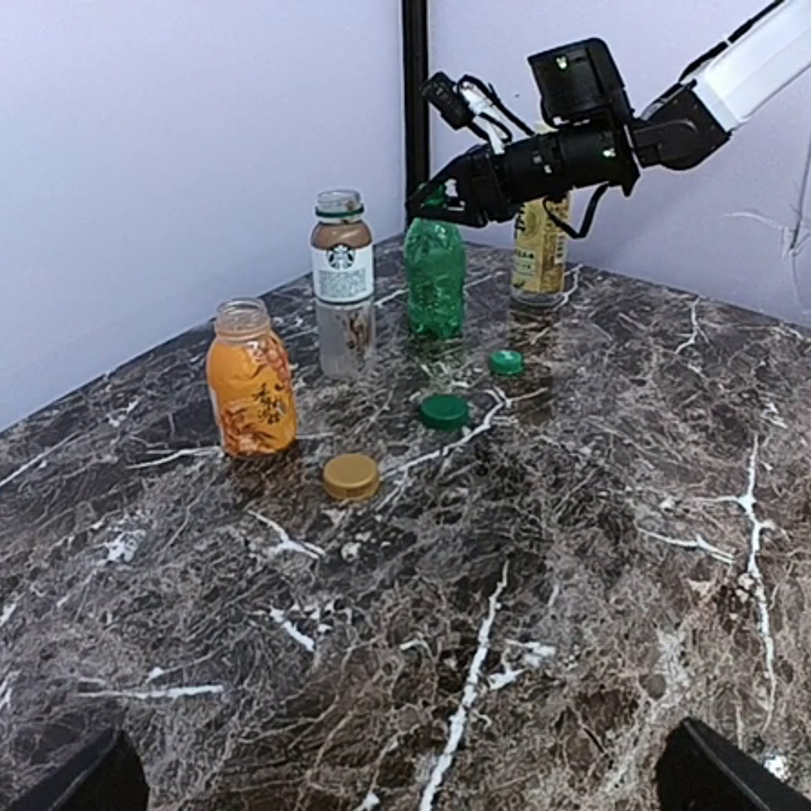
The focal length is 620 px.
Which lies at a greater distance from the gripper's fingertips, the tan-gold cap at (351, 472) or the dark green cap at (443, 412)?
the dark green cap
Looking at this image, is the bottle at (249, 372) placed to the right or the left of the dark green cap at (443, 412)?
left
